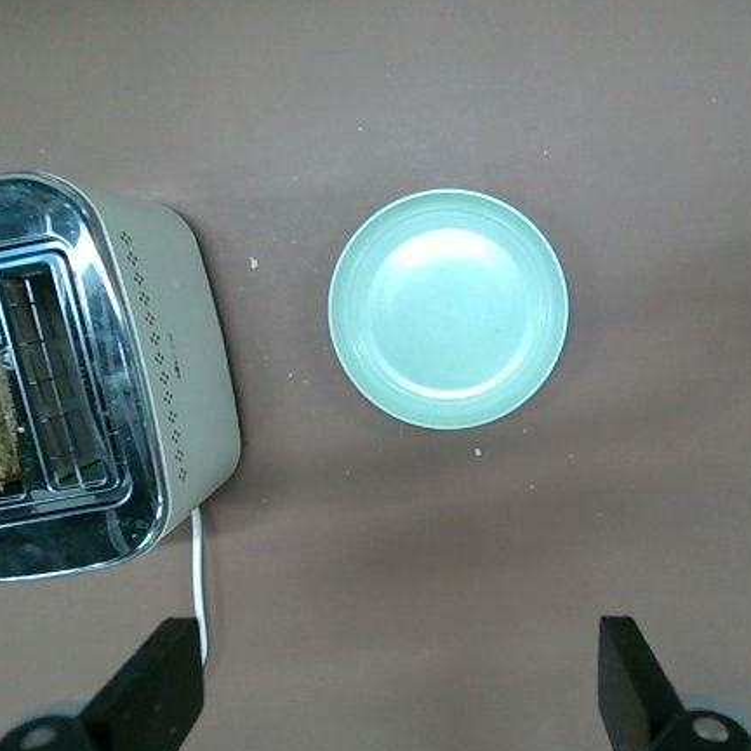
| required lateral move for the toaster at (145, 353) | left |
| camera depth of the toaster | 16.5 inches |
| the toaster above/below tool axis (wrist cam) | up: 2.1 inches |
